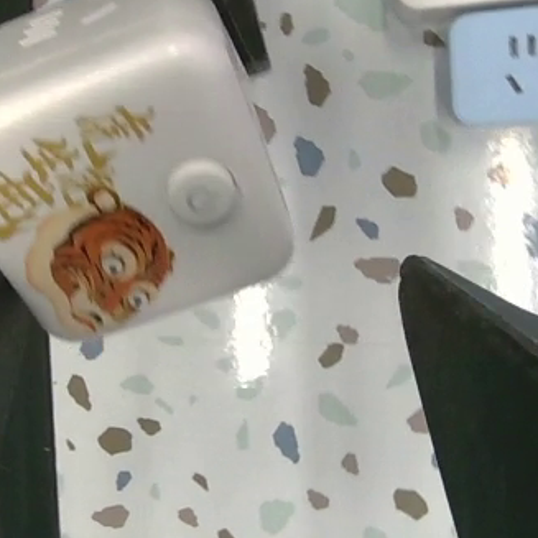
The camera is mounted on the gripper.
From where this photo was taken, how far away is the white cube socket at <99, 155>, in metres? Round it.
0.11 metres
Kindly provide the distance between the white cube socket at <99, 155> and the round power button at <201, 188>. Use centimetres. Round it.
2 centimetres
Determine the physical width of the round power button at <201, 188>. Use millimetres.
13 millimetres
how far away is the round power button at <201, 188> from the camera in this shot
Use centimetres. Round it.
12 centimetres
